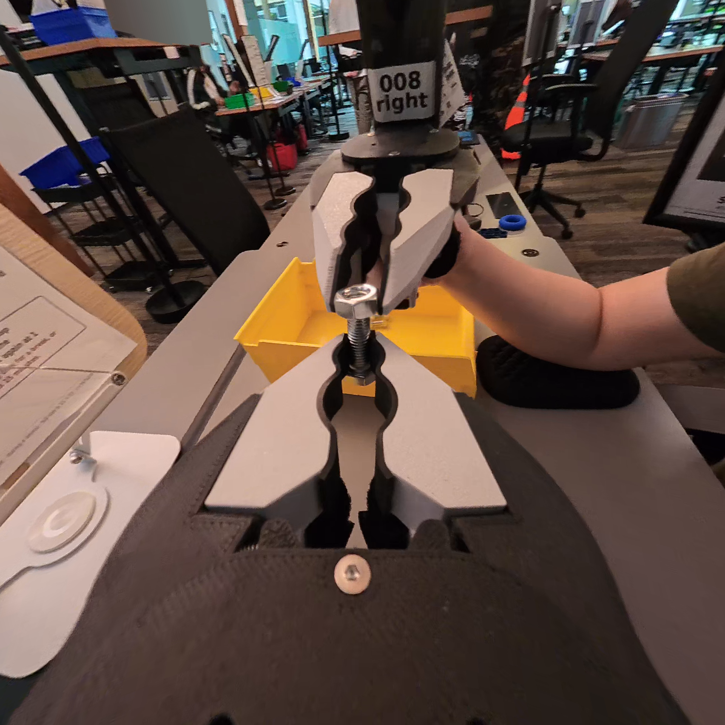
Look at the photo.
distance camera to point (121, 183) (m) = 1.93
distance camera to point (181, 236) (m) = 2.92
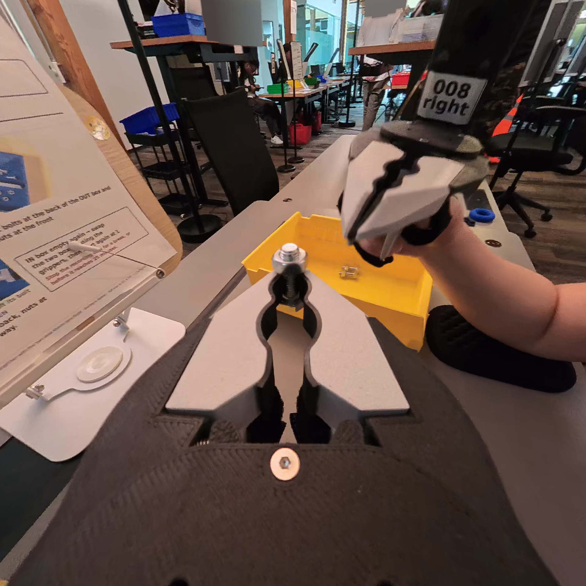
distance camera to point (65, 371) (m) = 0.37
distance camera to point (498, 466) (m) = 0.27
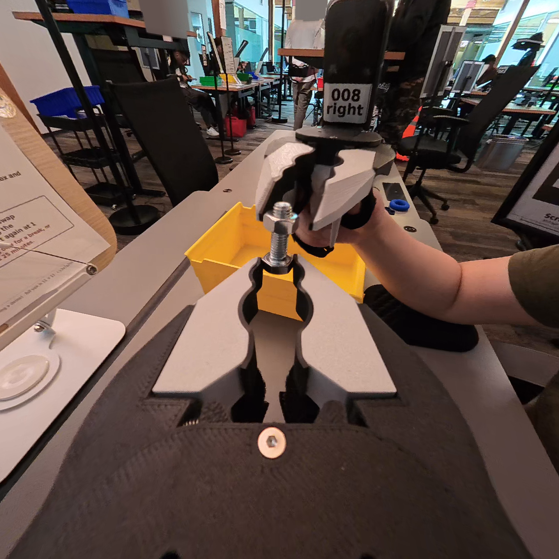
distance camera to point (445, 52) (m) = 1.34
distance camera to point (456, 204) (m) = 2.47
